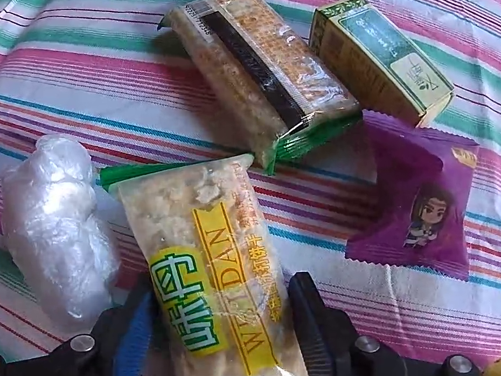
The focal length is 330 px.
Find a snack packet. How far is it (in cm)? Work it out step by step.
Pixel: (196, 220)
Edge pixels: (157, 299), (280, 267)
Apparent size = sqrt((280 - 157)^2 + (299 - 267)^2) = 127 px
Actual size: about 4.2 cm
Distance = focal length * actual size / apparent size = 330 * 4.2 / 127 = 10.9 cm
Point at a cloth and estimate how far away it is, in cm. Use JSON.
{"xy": [64, 49], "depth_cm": 17.4}
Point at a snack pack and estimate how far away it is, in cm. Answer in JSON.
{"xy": [289, 106], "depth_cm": 12.7}
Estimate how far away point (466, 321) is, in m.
0.109
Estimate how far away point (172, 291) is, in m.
0.104
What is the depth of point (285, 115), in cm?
12.6
